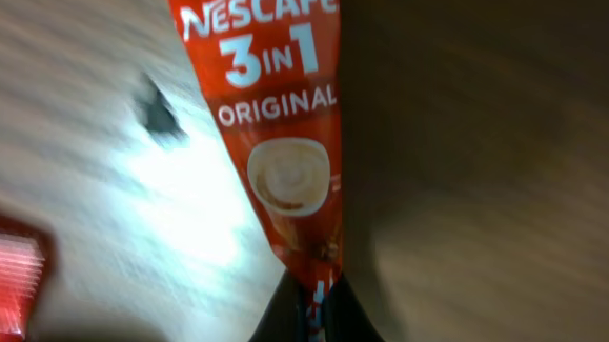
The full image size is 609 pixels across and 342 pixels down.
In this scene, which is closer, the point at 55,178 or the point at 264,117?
the point at 264,117

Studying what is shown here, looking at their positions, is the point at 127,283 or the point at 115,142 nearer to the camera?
the point at 115,142

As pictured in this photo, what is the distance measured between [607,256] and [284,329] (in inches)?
4.32

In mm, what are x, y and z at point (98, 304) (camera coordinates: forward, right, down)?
(119, -72, 47)

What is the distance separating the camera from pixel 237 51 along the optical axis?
62mm

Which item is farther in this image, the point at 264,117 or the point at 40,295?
the point at 40,295

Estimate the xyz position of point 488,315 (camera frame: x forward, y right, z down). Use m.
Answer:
(0.120, 0.065, 0.051)

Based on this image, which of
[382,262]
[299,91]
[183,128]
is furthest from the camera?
[382,262]

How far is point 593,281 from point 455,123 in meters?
0.080

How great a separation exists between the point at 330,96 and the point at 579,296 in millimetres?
116

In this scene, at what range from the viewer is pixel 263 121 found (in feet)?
0.218

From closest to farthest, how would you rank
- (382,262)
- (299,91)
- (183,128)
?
1. (299,91)
2. (183,128)
3. (382,262)

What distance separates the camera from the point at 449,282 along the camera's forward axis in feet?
0.370

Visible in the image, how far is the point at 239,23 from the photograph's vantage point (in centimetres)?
6.0

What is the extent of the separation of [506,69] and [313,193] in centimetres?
5.5

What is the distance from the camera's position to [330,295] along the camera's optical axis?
73 millimetres

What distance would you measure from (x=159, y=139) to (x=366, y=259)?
0.071 m

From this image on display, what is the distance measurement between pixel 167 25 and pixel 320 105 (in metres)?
0.040

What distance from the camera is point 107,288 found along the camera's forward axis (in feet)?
0.376

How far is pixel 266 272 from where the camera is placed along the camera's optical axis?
11.1cm

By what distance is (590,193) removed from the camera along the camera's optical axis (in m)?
0.096

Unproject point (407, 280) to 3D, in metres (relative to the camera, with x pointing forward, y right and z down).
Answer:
(0.112, 0.034, 0.036)

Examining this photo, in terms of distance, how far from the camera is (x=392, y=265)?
0.109m
